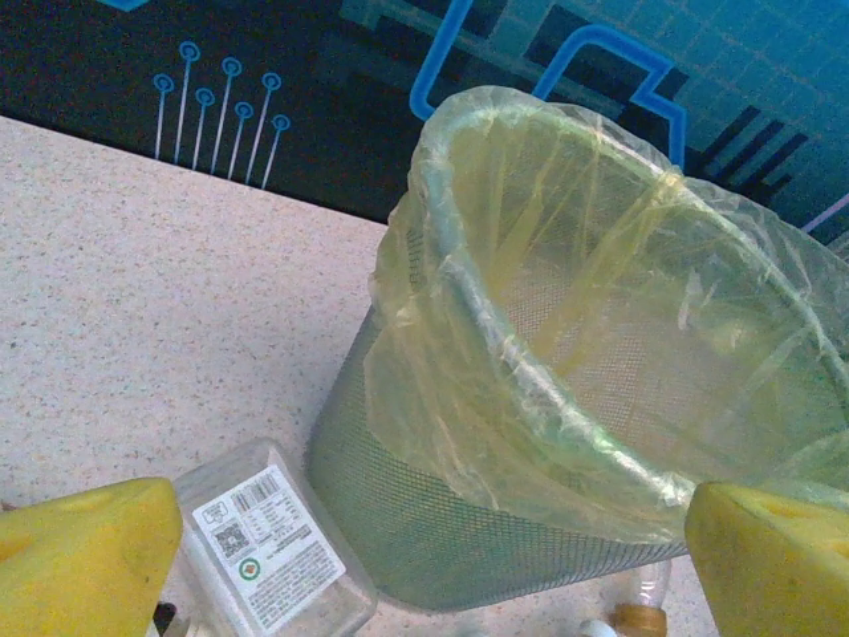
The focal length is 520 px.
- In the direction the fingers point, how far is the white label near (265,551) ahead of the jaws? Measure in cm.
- 14.6 centimeters in the pointing direction.
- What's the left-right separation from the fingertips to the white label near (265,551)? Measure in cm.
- 10.1 centimeters to the left or so.
